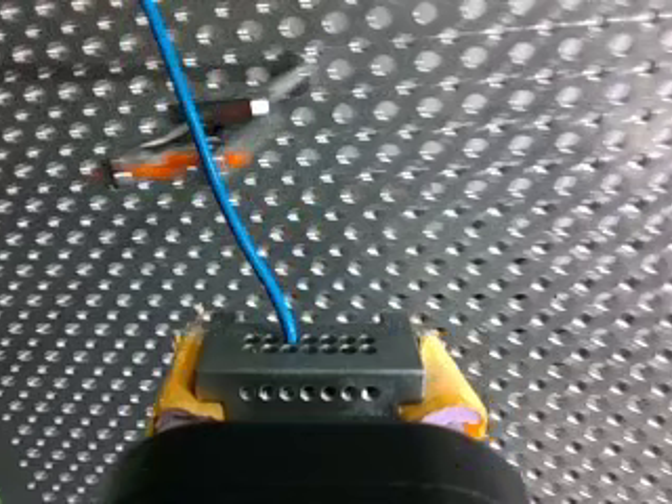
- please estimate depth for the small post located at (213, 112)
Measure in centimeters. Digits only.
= 18.6
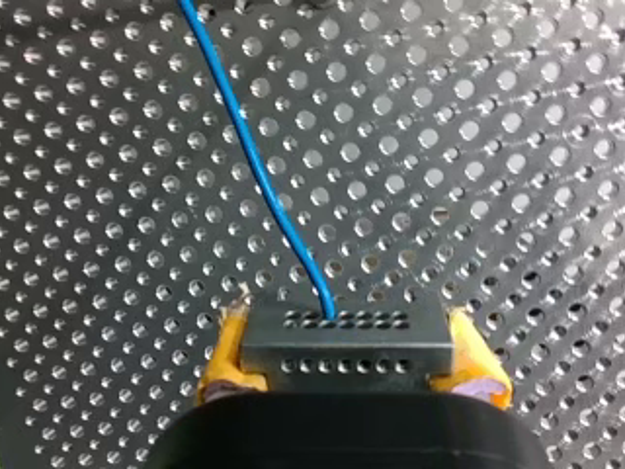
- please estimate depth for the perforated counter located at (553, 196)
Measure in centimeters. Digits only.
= 28.6
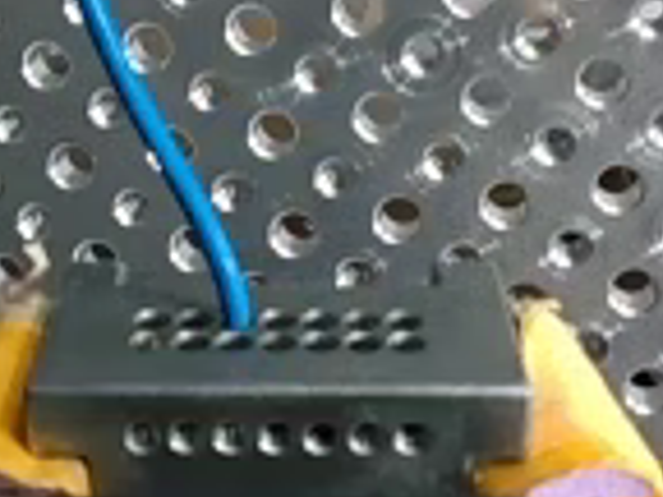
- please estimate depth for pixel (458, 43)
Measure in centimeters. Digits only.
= 24.6
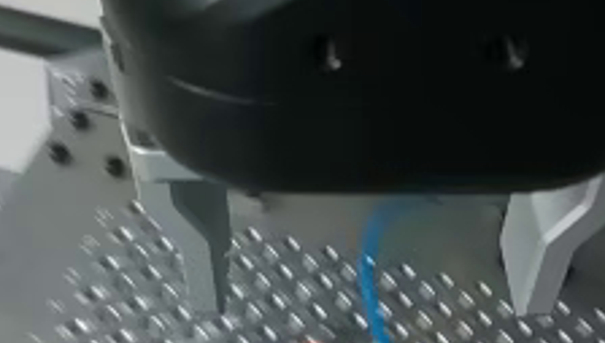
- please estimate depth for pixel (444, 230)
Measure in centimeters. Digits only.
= 43.7
